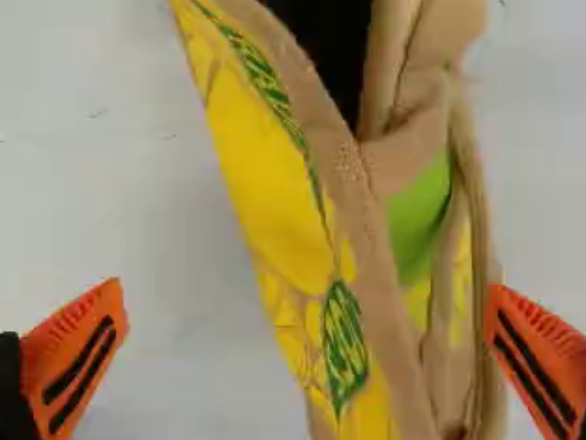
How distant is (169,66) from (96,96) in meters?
0.076

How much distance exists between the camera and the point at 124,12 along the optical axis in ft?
1.289

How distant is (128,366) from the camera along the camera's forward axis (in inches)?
19.97

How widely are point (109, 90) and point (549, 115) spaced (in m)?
0.408

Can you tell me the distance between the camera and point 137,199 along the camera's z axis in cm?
44.7

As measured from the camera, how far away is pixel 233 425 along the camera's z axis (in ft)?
1.720

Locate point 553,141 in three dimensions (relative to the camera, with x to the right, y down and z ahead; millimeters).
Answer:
(243, -73, 407)

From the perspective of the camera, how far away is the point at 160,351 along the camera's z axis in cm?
49.9

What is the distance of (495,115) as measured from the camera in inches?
15.86

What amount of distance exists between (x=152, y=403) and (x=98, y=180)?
260 millimetres

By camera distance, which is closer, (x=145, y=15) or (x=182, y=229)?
(x=145, y=15)

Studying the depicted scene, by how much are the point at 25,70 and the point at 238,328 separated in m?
0.326

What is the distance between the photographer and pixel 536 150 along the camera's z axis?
0.411 metres

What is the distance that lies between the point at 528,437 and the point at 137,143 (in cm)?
53.1

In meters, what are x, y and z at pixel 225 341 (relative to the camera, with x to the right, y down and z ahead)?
(-0.073, 0.131, 0.491)

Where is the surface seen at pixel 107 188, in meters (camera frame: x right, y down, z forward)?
(-0.183, -0.032, 0.445)

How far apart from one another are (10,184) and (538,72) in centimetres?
51.4

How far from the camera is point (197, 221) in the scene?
1.478 feet

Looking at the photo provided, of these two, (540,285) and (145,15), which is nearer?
(145,15)

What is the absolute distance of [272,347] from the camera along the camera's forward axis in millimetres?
489
